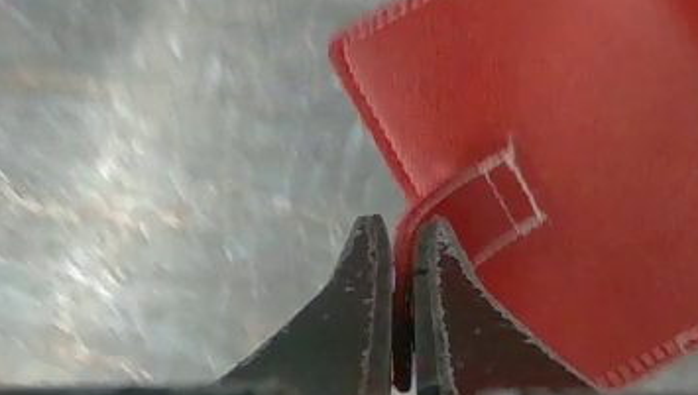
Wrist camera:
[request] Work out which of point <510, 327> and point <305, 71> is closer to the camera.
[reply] point <510, 327>
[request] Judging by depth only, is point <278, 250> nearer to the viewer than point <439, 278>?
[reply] no
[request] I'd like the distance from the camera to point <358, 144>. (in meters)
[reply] 0.26 meters
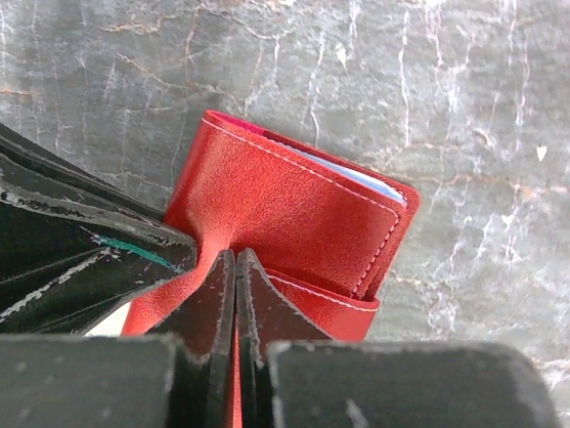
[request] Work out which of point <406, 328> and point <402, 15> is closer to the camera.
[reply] point <402, 15>
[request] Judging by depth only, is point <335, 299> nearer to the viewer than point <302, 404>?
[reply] no
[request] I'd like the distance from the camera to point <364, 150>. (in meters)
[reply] 0.15 meters
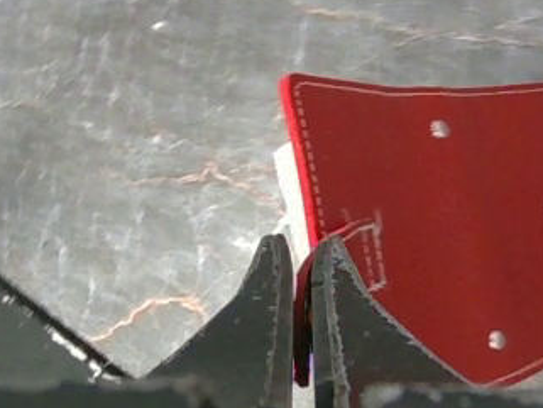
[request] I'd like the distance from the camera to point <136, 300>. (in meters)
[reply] 0.38 meters
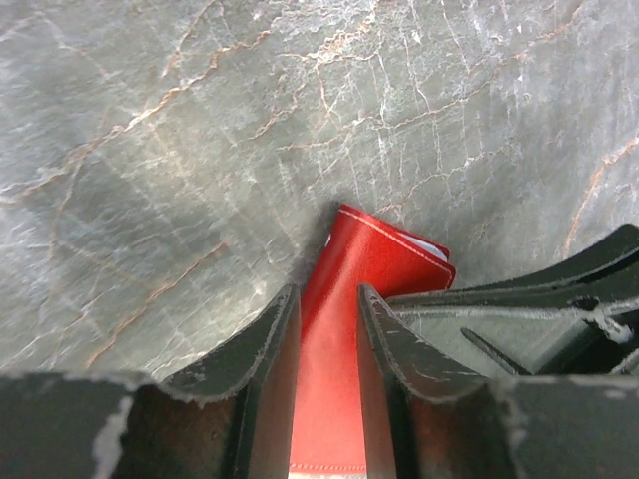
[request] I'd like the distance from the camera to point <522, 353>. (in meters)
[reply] 0.17 meters
